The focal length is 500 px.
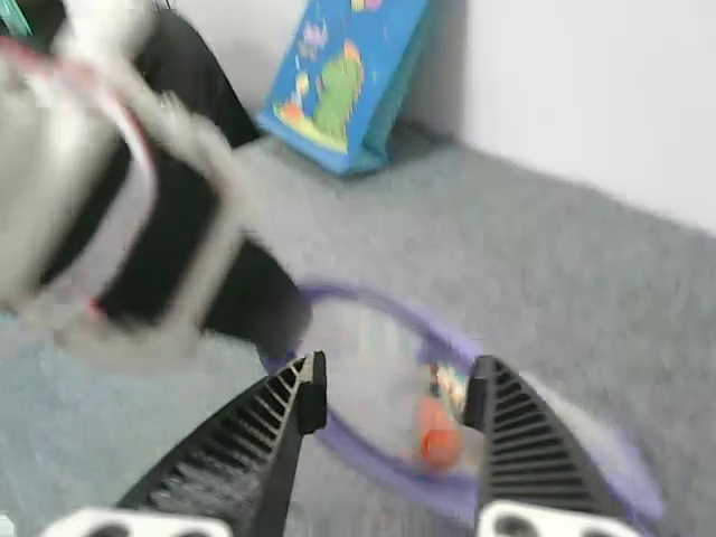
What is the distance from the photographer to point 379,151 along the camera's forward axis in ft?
2.01

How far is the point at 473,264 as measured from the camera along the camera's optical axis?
1.407ft

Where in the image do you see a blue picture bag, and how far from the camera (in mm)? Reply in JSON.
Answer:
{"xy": [348, 79], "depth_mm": 633}

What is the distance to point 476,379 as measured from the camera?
0.406 feet

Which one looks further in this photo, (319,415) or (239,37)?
(239,37)

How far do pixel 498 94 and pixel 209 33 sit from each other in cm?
93.7

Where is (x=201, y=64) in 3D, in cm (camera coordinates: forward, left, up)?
(88.9, 29.4, 36.0)

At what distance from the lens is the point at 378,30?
60.3cm

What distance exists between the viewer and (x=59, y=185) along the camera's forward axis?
3.92 inches

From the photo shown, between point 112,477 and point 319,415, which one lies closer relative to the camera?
point 319,415

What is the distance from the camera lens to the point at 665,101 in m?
0.43

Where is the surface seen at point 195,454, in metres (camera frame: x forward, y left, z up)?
(0.086, 0.029, -0.031)

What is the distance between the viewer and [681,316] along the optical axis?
1.200 ft

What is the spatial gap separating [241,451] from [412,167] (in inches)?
20.03

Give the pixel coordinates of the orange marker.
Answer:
(437, 437)

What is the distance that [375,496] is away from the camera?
284mm

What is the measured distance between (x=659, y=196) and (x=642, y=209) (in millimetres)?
19

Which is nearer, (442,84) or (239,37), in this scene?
(442,84)

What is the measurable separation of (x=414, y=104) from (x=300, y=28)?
0.20 meters
